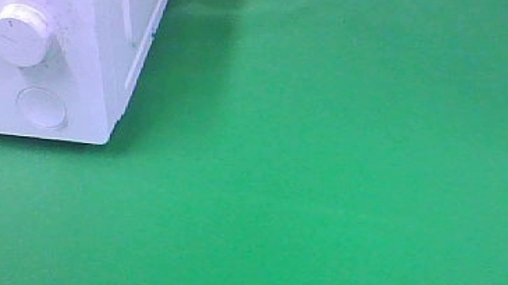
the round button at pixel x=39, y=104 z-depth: 50.6 cm
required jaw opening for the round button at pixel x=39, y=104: 3.5 cm
